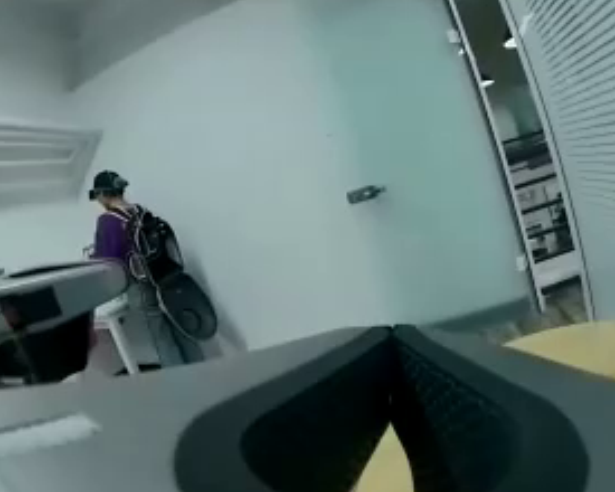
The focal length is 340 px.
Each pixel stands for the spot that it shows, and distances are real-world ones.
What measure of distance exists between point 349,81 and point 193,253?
5.129 ft

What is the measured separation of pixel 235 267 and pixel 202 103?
1095mm

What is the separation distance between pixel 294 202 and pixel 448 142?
0.981 meters

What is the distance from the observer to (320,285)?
214.2cm

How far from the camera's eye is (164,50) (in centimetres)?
215.1

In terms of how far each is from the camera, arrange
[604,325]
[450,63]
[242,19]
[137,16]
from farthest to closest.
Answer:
1. [137,16]
2. [242,19]
3. [450,63]
4. [604,325]

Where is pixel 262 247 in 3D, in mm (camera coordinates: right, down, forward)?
(-284, 10, 2214)

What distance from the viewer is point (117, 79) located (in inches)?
92.64

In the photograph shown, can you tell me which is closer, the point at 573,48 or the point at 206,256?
the point at 573,48

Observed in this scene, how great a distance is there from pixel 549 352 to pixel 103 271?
0.613 metres

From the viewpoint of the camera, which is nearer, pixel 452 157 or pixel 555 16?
pixel 555 16

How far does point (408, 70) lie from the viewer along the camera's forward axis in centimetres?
163.4

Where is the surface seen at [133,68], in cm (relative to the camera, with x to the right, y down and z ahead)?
(-137.8, -124.4, 227.9)

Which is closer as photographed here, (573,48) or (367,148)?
(573,48)

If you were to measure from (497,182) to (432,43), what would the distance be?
878mm

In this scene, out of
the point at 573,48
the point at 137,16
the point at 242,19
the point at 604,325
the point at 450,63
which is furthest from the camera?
the point at 137,16

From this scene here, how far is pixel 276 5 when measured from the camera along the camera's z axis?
5.908ft

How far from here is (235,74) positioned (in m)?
2.000

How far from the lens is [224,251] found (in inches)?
91.48

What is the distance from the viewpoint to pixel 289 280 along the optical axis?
2208 millimetres

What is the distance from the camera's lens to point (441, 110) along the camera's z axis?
5.354 feet

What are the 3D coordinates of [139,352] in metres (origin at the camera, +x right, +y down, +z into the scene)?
(-1.214, 0.786, 2.473)

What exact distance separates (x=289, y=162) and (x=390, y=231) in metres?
0.729
